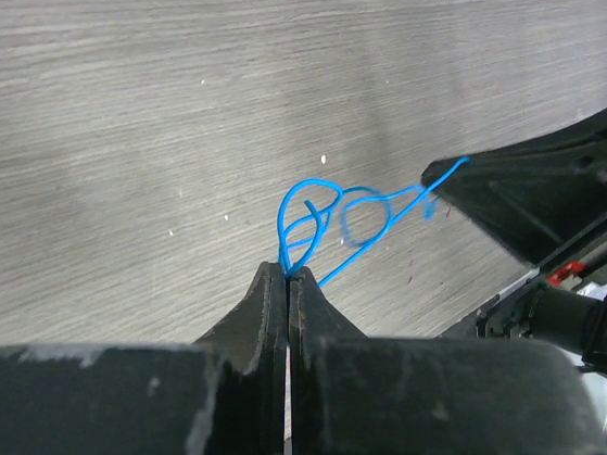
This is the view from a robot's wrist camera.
> Need to know if pixel (x=404, y=43) is further from the camera than pixel (x=155, y=213). Reply YES or NO.
YES
> Checking: how far is pixel (x=384, y=361) from my camera right now in mm?
34 millimetres
> 95 millimetres: is pixel (x=105, y=191) farther than that from the camera? Reply YES or NO.
YES
> For this image, is the camera closer to pixel (x=14, y=146) or not, when compared with pixel (x=160, y=142)? Reply YES or NO.
YES
